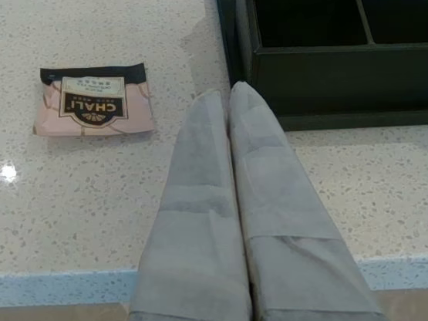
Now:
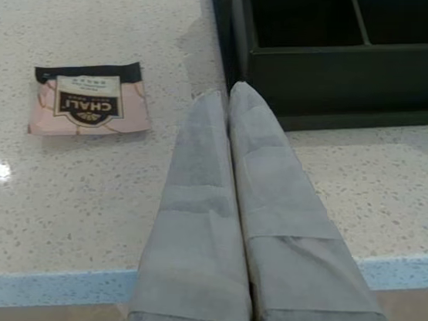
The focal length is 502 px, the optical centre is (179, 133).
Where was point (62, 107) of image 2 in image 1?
[67, 108]
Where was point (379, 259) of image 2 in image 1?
[383, 259]
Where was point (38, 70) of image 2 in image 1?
[44, 71]
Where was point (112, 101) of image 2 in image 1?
[117, 102]
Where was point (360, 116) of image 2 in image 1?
[364, 116]
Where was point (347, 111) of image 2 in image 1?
[351, 111]
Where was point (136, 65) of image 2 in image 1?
[140, 66]
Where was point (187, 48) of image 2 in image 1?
[192, 49]
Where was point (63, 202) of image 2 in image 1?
[68, 202]
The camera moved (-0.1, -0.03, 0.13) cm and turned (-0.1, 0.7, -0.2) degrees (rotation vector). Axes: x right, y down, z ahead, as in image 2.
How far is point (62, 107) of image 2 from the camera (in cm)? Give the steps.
Same point in image 1: (67, 108)
Lens distortion: small
Corrected for the turn = (67, 108) rotated by (0.1, -0.7, 0.2) degrees = (61, 107)
Shift in x = 61 - 62 = -1 px, too small to triangulate
Depth ≈ 38.0 cm
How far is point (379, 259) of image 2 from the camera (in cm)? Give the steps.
Same point in image 1: (383, 259)
Lens distortion: small
Corrected for the turn = (383, 259) rotated by (0.1, -0.7, 0.2) degrees = (375, 258)
Shift in x = 375 - 379 = -4 px, too small to triangulate
Depth ≈ 29.7 cm
